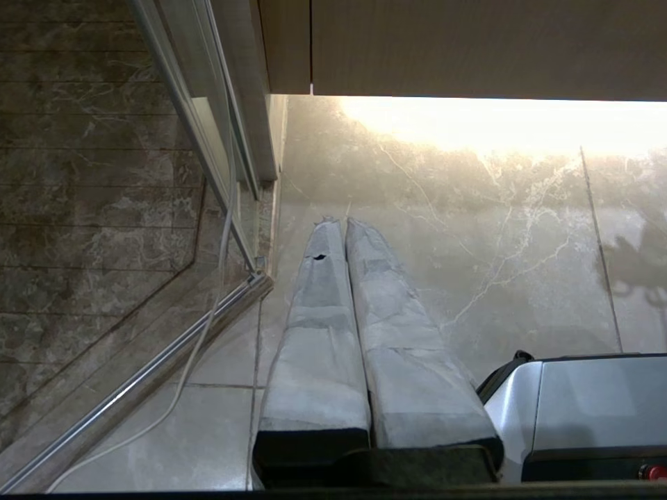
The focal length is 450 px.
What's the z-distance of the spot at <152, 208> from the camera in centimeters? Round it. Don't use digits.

seventy-four centimetres

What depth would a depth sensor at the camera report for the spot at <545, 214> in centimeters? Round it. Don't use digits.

eighty-two centimetres

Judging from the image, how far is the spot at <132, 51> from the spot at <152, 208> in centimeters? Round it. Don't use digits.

thirty-five centimetres

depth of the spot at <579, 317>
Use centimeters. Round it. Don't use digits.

seventy-six centimetres

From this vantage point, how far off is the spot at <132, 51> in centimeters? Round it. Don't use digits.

eighty-five centimetres

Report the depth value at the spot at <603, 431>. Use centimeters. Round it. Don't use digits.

forty-six centimetres

